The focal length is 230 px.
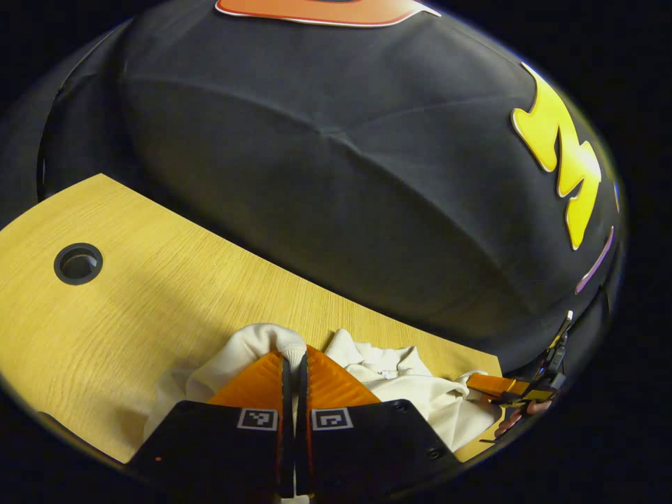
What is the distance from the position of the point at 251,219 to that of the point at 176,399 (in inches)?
8.77

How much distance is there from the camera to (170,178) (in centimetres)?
21.2

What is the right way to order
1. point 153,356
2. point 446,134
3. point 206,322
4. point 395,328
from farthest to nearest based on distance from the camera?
point 395,328
point 446,134
point 206,322
point 153,356

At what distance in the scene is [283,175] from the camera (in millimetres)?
214

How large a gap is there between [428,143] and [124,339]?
1.060 feet

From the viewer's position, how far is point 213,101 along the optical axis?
158 mm

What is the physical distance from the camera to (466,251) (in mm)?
256

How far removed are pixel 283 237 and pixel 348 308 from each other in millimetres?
125

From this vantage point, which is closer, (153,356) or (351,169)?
(153,356)

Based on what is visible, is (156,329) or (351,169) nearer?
(156,329)

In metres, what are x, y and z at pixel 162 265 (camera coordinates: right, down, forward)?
(-0.154, 0.014, 0.156)

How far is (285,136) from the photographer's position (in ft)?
0.622

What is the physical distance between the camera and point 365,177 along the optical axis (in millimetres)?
213

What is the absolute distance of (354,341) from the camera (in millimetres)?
217

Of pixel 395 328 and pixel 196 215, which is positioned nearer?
pixel 196 215

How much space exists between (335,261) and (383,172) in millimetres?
132

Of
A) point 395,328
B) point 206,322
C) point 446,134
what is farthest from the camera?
point 395,328

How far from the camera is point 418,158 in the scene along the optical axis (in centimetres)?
19.8

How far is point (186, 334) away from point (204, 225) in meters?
0.176

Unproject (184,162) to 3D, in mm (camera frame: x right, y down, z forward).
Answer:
(-174, -124, 201)

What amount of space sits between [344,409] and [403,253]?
221 millimetres

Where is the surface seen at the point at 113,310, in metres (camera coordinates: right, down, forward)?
(-0.160, 0.050, 0.097)

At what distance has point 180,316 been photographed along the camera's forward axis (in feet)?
0.448
